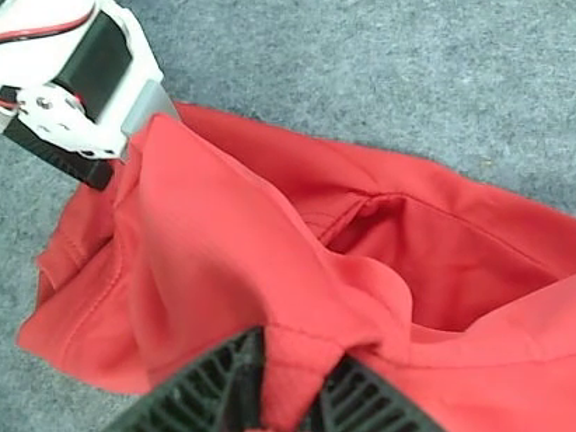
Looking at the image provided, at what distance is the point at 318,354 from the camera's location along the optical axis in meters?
0.124

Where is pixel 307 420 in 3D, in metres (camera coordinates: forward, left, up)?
(0.123, -0.004, -0.040)

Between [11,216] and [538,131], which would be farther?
[11,216]

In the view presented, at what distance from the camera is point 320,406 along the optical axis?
0.111 metres

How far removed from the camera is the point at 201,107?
30.0cm

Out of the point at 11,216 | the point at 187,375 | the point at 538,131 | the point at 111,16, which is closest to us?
the point at 187,375

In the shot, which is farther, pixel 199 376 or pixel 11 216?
pixel 11 216

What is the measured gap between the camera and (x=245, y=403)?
119mm

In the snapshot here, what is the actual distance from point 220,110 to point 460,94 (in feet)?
0.378

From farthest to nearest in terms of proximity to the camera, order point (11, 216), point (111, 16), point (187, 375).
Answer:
1. point (11, 216)
2. point (111, 16)
3. point (187, 375)

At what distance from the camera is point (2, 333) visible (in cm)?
30.9

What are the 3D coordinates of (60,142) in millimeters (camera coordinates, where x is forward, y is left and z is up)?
(229, 78, 25)

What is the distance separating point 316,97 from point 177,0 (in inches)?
3.84

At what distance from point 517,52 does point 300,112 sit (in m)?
0.105

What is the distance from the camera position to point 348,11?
314mm

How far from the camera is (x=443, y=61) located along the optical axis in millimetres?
293

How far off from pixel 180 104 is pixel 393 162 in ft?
0.350

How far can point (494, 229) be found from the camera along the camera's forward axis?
23.2 cm

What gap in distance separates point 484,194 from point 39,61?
15.8cm

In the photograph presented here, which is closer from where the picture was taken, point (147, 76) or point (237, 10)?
point (147, 76)

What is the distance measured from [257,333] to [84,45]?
118 mm

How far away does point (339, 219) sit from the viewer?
0.247m

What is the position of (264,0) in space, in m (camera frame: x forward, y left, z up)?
(0.329, 0.012, 0.109)
